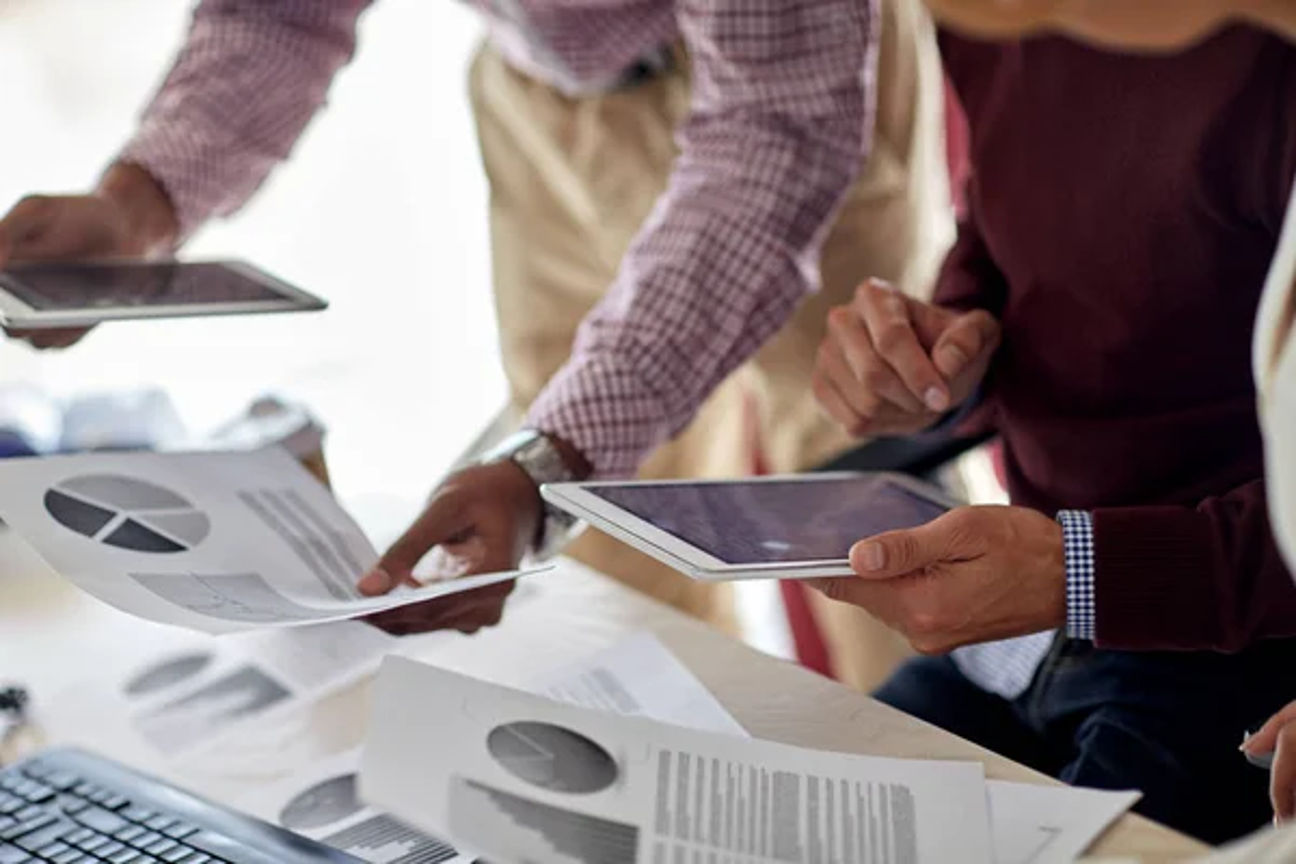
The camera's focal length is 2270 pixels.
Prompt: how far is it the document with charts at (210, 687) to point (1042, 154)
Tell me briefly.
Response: About 2.0 ft.

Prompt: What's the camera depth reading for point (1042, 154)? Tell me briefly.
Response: About 4.5 ft from the camera.

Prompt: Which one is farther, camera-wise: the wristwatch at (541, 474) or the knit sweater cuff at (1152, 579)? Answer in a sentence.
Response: The wristwatch is farther.

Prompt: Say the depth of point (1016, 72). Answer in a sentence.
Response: I'd estimate 4.6 ft.

